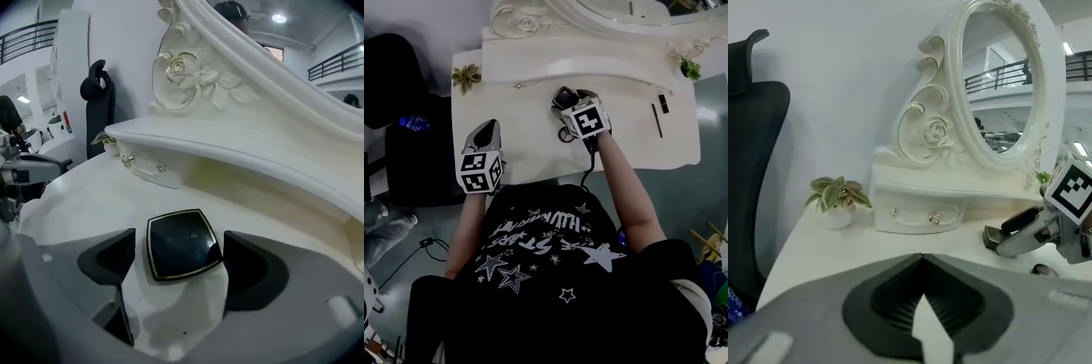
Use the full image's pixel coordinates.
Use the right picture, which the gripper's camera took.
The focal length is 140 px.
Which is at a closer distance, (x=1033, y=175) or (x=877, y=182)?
(x=877, y=182)

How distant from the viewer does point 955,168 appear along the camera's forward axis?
0.358 m

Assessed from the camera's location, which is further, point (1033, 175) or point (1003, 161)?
point (1033, 175)

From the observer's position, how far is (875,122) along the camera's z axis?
343mm

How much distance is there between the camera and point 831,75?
0.282 metres

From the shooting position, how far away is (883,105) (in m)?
0.335

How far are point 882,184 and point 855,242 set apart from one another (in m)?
0.092

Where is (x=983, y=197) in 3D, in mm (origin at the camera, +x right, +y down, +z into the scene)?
(145, 30, 253)

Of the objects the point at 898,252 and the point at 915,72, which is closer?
the point at 898,252

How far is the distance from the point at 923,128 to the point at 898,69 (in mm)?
190

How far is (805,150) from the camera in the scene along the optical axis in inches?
12.54

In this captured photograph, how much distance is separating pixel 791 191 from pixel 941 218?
404 millimetres

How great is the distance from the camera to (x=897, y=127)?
0.917 ft

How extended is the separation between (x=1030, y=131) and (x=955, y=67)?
43.8cm

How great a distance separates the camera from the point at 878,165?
0.938 ft

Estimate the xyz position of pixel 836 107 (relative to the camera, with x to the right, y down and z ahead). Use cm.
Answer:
(-18.5, -18.8, 31.0)

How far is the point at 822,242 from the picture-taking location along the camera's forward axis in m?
0.165
